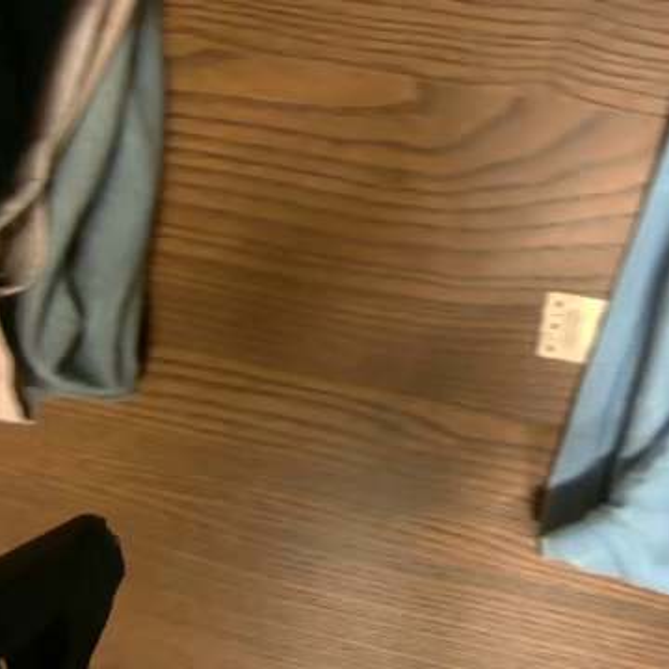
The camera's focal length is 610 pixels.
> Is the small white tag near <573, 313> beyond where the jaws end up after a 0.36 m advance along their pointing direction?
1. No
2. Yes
1
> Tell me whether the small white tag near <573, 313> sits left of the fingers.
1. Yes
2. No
2
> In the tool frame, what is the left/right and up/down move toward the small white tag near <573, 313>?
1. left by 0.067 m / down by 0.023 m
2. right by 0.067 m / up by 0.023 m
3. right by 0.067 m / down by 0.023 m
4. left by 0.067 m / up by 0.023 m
3
